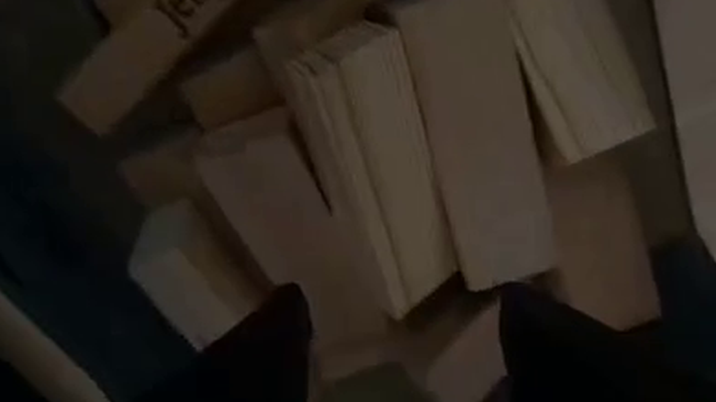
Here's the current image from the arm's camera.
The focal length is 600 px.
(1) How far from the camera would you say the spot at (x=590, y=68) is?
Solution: around 13.0 cm
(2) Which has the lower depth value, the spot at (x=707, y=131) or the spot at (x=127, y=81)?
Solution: the spot at (x=127, y=81)
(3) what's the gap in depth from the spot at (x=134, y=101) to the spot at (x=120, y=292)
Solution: around 2.9 cm
